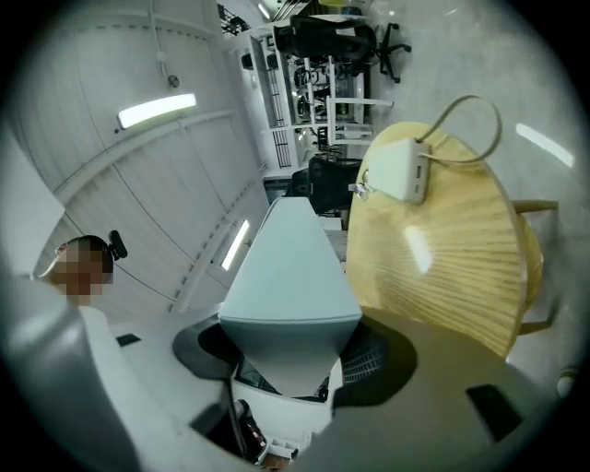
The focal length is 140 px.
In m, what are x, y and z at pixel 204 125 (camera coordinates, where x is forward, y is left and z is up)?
(2.175, 1.801, 2.201)

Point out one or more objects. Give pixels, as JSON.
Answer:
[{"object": "table", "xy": [443, 268]}, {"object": "folder", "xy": [289, 268]}]

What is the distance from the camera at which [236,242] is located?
2.95 m

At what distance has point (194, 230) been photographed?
2.33 meters

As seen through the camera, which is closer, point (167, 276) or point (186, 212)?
point (167, 276)

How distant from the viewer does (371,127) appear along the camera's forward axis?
2023 mm

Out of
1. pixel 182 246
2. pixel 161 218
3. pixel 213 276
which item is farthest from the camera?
pixel 213 276

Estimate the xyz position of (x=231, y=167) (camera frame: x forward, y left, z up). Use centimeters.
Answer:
(326.8, 155.4, 169.9)

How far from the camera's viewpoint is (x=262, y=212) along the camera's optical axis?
5.06 meters

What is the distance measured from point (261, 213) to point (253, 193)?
0.92m

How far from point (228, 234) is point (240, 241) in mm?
522

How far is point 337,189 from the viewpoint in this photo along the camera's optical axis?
4.319ft

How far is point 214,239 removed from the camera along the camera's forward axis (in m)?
2.75

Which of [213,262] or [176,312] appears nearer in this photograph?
[176,312]

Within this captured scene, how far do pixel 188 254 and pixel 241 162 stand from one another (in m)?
2.81

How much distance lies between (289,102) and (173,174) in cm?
248.7

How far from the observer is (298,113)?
233.5 cm

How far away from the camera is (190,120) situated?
1639mm
